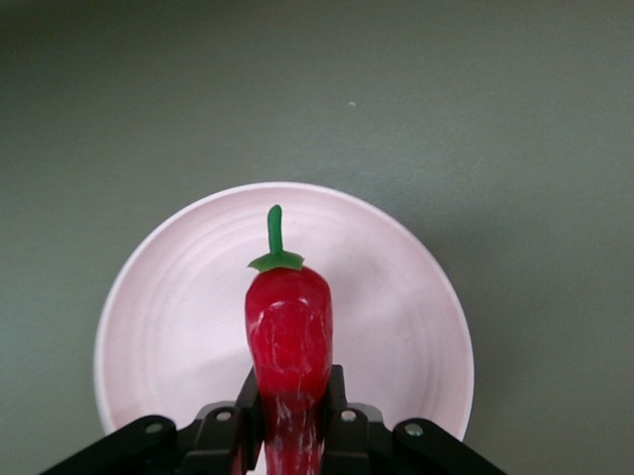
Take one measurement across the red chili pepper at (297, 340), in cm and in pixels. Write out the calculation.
Physical size ~ 2.9 cm
Opposite edges: (248, 340), (332, 340)
Apparent size = 332 - 248 = 84 px
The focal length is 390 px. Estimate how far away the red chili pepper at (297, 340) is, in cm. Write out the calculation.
Distance from the camera = focal length * physical size / apparent size = 390 * 2.9 / 84 = 13.5 cm
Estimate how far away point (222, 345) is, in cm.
22.1
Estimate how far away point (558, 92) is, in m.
0.210
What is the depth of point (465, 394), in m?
0.192
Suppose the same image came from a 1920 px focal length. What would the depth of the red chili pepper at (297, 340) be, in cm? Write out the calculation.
Distance from the camera = focal length * physical size / apparent size = 1920 * 2.9 / 84 = 66.3 cm
